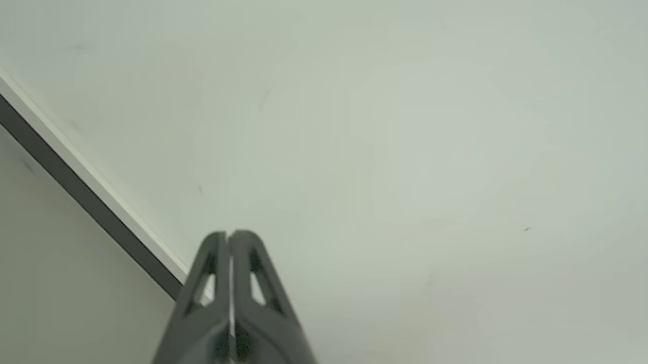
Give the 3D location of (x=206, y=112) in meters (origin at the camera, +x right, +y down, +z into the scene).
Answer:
(-0.168, -0.101, 0.654)

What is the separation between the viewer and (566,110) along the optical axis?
0.690 metres

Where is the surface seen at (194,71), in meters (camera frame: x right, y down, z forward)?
(-0.177, -0.154, 0.623)

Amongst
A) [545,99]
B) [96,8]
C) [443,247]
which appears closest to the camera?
[96,8]

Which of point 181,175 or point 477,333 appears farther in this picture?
point 477,333

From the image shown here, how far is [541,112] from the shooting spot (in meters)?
0.689

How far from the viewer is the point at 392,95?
0.663m

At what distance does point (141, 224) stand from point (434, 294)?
523 mm

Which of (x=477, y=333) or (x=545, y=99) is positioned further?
(x=477, y=333)

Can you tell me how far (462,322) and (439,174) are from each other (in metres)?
0.320

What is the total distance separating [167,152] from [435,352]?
633mm

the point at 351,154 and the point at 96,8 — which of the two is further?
the point at 351,154

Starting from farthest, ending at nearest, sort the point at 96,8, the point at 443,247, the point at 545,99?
the point at 443,247 > the point at 545,99 > the point at 96,8

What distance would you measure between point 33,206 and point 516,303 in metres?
0.818

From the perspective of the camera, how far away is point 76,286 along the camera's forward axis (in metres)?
0.630

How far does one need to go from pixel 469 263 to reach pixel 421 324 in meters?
0.159

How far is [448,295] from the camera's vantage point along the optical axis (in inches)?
33.60

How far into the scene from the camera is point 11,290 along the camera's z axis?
52.4 centimetres

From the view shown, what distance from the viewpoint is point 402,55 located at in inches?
25.04

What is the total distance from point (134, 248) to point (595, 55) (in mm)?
722

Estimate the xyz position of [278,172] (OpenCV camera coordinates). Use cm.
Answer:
(-6.9, -1.4, 71.2)

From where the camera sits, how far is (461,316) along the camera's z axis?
2.890ft

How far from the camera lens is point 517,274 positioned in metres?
0.833
